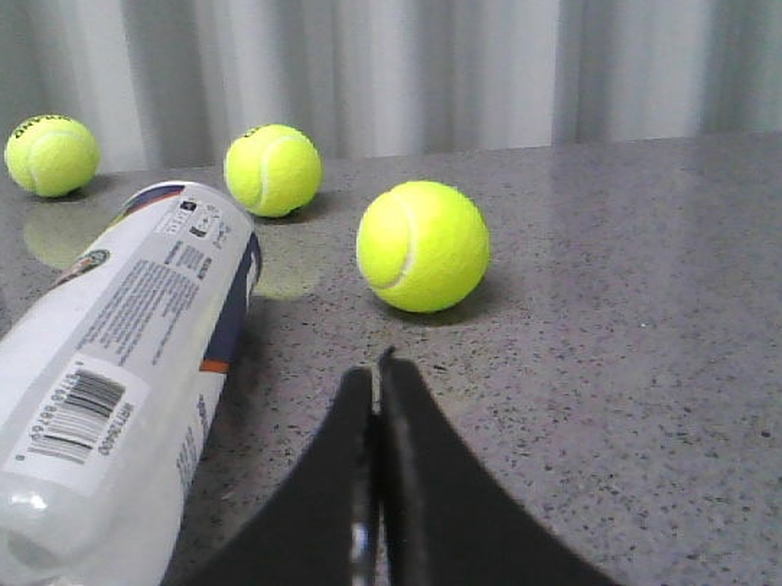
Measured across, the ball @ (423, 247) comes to 3 inches.
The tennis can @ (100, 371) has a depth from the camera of 8 inches.
